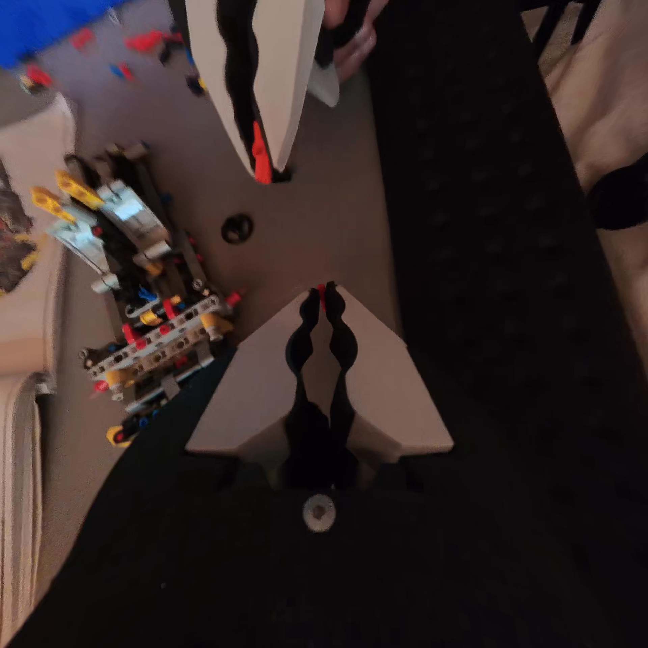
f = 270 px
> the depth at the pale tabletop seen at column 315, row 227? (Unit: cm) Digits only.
18.5
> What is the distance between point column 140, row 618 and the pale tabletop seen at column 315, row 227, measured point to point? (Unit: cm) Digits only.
18.3
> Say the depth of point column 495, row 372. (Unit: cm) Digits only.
12.7
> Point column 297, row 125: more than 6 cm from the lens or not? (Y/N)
Y
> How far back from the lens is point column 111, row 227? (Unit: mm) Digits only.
171
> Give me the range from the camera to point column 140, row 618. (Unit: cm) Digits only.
3.8
